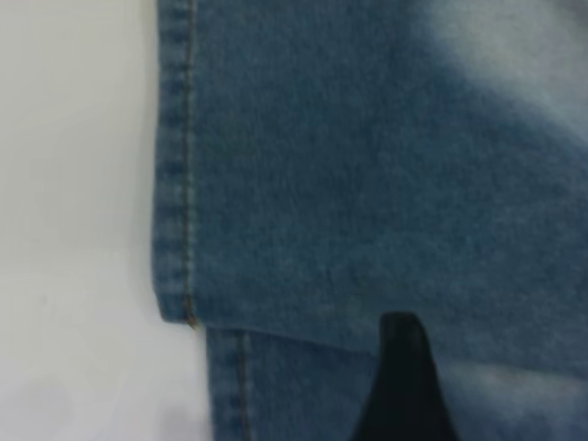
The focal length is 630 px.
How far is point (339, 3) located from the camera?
0.294 m

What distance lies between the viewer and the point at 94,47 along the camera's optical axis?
0.978ft

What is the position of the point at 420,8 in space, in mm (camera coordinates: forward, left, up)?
(291, -58, 98)

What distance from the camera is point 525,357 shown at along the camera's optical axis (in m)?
0.258

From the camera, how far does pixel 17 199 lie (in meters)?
0.280

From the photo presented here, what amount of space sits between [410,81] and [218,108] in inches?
3.51

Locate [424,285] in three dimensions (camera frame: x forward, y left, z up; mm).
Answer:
(266, -55, -28)

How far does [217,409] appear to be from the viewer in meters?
0.261

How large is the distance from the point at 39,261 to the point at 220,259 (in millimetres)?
77

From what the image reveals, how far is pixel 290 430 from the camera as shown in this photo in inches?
10.18

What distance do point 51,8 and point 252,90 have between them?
0.342 ft

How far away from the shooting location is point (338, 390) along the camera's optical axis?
0.858 ft

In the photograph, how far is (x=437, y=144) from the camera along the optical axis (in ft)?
0.934

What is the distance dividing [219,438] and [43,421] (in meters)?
0.071

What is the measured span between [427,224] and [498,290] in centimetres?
4.1

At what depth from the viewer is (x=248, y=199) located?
0.914 feet

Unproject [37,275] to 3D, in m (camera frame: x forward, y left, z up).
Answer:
(0.273, 0.109, -0.023)

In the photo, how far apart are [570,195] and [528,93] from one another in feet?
0.165
